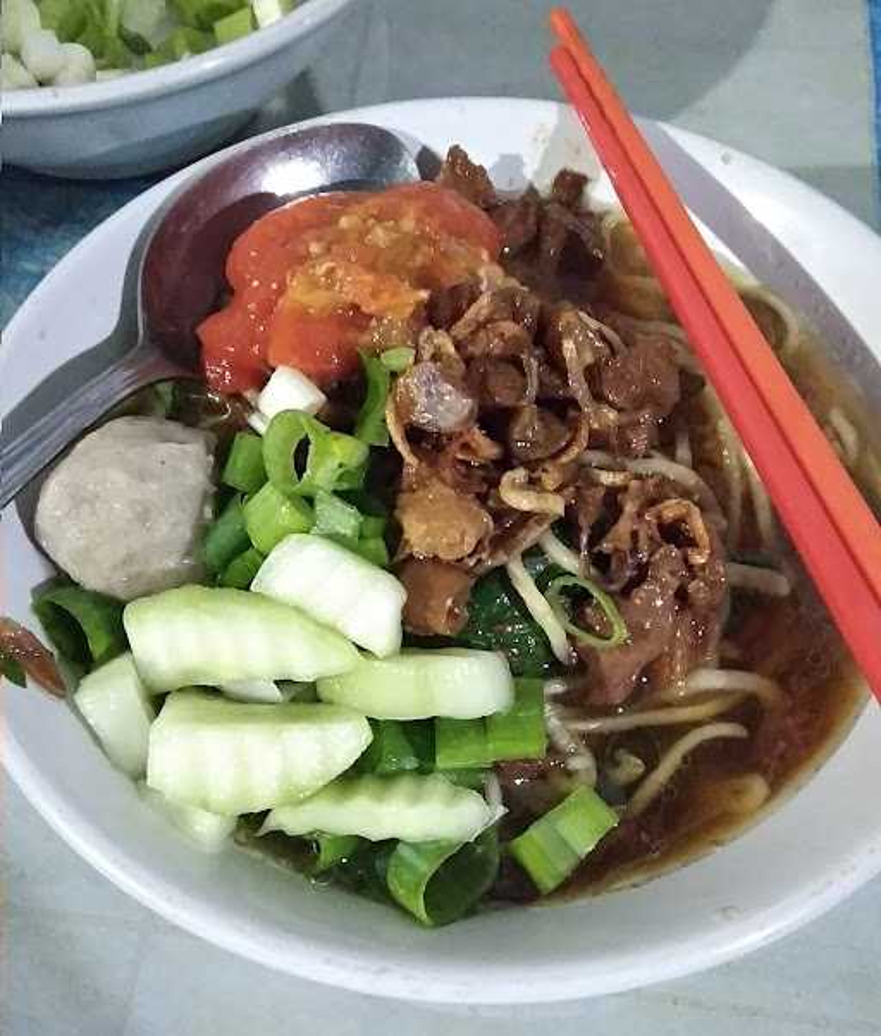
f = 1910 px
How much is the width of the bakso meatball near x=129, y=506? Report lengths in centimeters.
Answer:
Around 3.6 centimeters, I'd say.
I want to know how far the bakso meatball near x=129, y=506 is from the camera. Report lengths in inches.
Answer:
I'd say 14.3 inches.
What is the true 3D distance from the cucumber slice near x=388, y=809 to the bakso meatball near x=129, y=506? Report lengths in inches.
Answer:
It's about 3.0 inches.
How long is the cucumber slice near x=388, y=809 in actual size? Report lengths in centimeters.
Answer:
It measures roughly 4.1 centimeters.
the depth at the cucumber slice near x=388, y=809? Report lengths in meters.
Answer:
0.342 meters or so.
